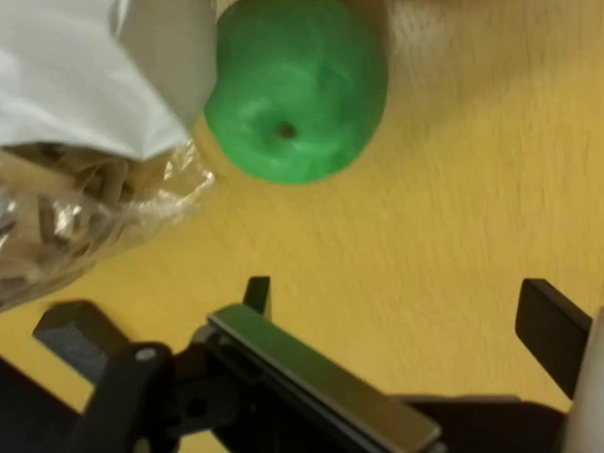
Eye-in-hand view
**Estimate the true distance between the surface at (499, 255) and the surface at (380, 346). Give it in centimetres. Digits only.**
13.3

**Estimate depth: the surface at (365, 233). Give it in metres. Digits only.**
0.296

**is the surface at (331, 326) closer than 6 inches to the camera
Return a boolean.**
false

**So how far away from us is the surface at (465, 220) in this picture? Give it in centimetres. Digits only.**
27.4

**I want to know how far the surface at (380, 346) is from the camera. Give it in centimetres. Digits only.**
37.6

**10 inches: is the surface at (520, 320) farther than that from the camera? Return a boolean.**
false

